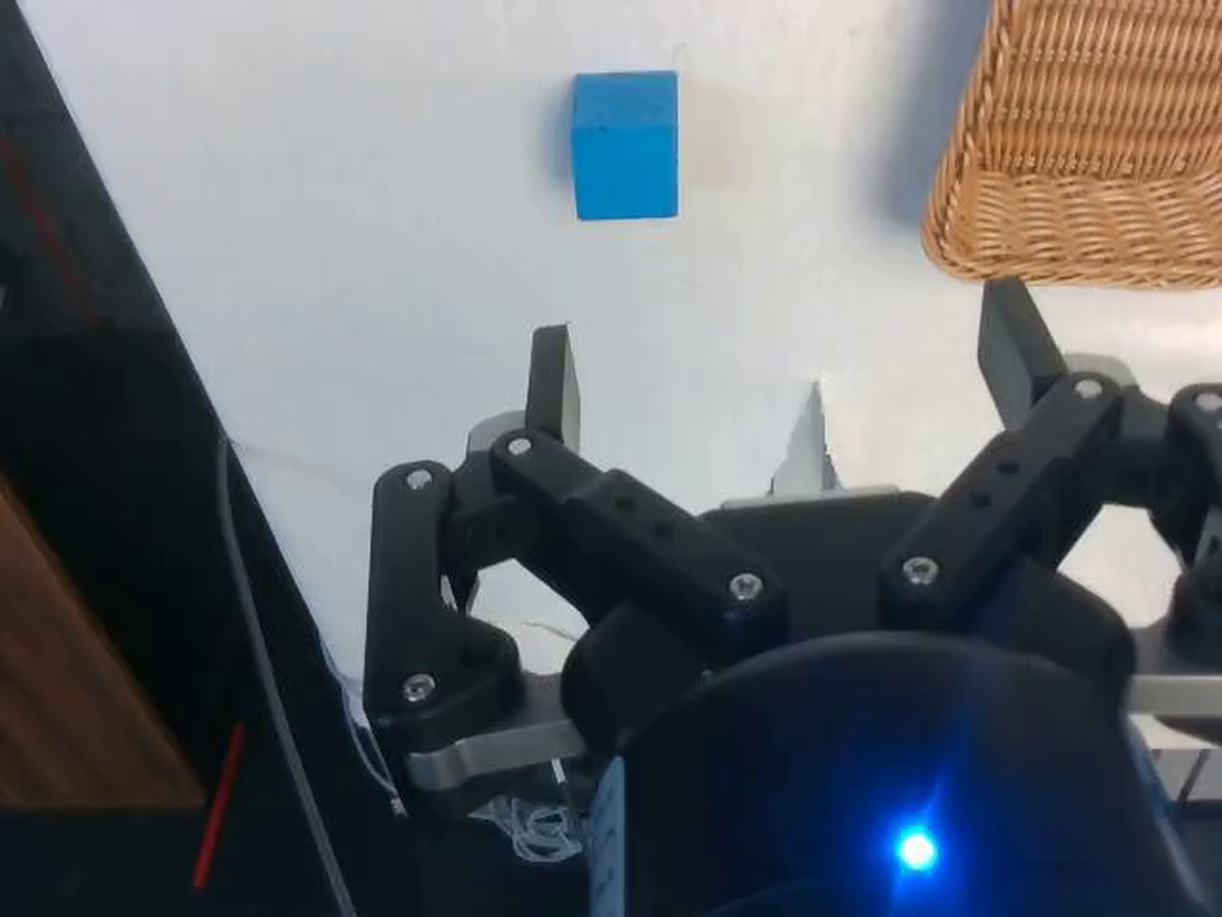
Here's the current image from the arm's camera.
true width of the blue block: 5.0 cm.
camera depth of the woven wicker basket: 56.8 cm.
